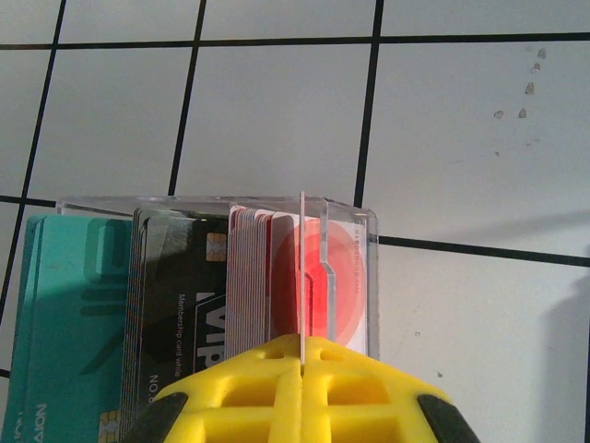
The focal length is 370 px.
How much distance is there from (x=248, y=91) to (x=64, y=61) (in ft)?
0.42

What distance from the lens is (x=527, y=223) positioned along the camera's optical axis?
156mm

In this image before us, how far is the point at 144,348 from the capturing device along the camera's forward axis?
12.4 centimetres

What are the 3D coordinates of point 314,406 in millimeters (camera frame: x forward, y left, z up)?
(61, -4, -31)

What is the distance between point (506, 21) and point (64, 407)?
0.791ft

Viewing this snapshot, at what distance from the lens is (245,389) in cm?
7.2

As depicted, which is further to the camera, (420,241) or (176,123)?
(176,123)

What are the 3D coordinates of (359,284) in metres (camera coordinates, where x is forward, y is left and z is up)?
(0.156, -0.028, -0.026)

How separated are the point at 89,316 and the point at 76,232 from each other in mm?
30

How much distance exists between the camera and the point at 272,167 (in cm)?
18.6

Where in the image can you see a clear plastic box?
(369,232)

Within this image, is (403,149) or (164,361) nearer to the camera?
(164,361)

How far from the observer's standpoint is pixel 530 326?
0.496 ft

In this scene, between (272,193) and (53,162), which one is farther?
(53,162)

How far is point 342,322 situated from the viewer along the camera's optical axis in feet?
0.48

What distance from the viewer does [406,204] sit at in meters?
0.17

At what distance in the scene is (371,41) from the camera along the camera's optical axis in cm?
18.2

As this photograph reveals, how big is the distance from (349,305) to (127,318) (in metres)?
0.08

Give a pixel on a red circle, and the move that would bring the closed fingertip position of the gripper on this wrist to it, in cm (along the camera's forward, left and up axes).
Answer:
[343,284], offset (5.3, -1.9, 1.0)
